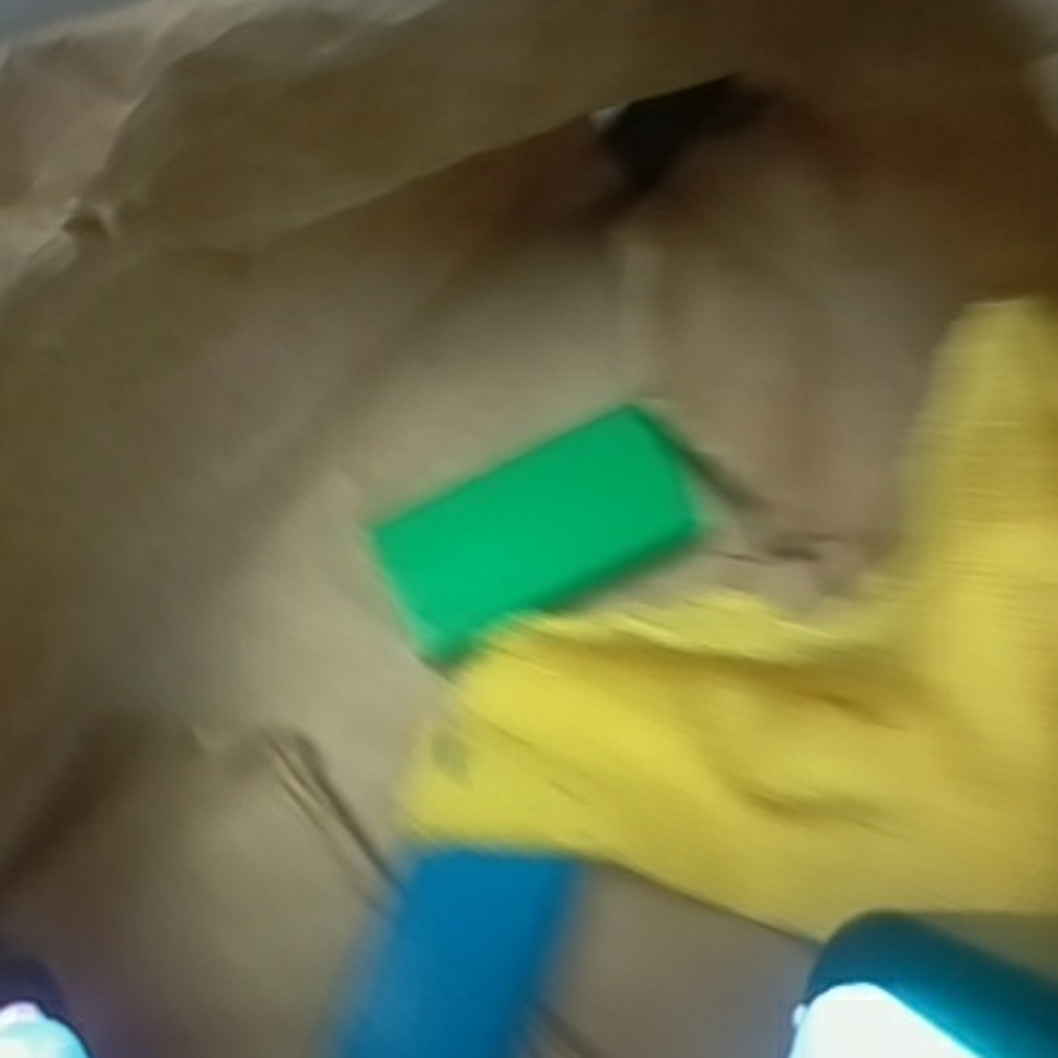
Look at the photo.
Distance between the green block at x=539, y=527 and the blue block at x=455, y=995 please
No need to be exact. 3 inches.
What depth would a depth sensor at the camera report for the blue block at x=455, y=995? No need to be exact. 6 inches.
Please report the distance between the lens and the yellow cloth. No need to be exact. 7 inches.
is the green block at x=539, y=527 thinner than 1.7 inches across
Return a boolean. True
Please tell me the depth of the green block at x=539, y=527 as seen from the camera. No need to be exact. 7 inches.
